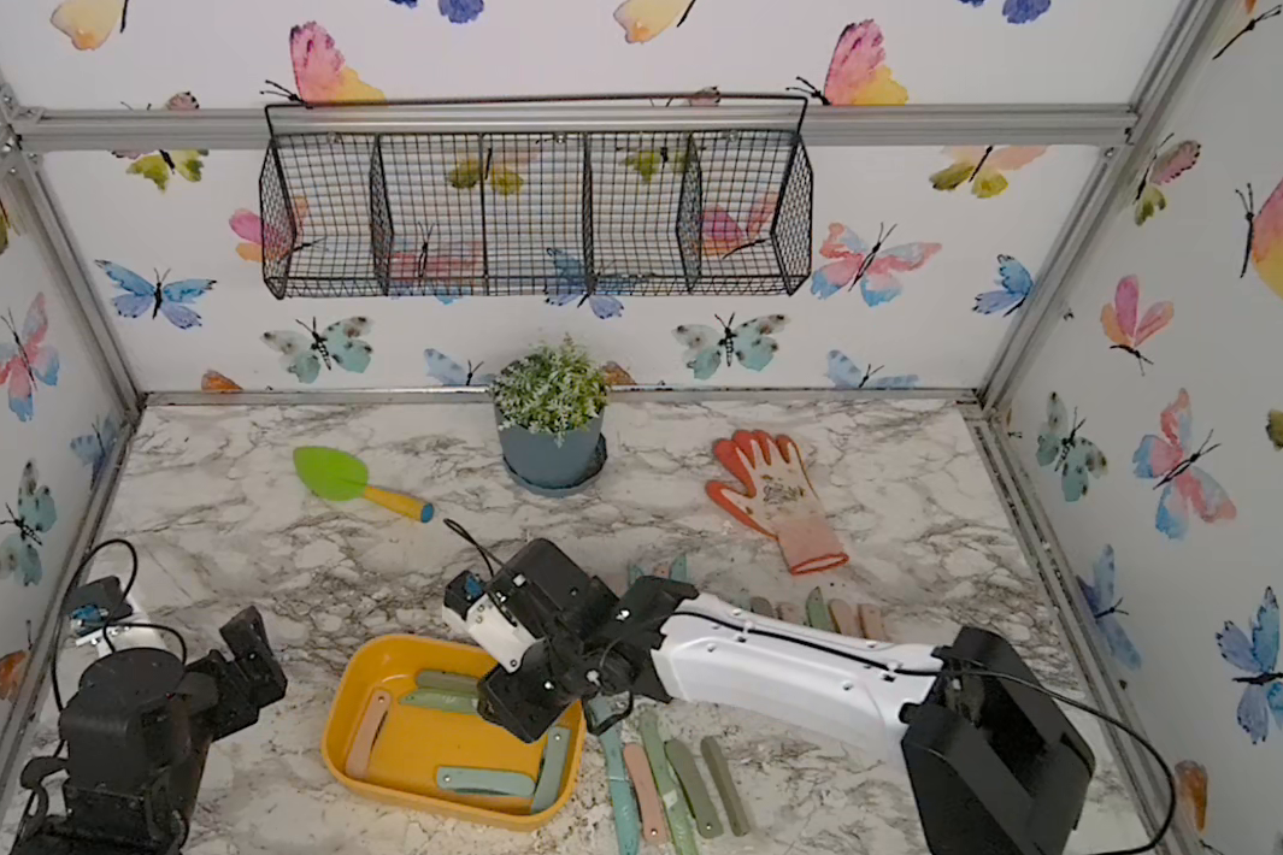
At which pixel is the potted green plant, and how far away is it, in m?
(551, 402), 1.010 m
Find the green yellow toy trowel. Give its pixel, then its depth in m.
(335, 475), 1.159 m
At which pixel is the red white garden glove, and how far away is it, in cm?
(771, 484), 111.3 cm
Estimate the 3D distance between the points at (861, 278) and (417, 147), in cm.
57.7
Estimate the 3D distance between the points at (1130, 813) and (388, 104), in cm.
103.1
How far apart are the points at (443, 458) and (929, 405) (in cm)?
66.1
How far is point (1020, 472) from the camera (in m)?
1.211
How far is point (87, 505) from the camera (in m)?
1.180
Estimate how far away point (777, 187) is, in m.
0.989
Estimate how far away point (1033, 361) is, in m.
1.191
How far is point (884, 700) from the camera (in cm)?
50.4
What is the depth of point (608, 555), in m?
1.067
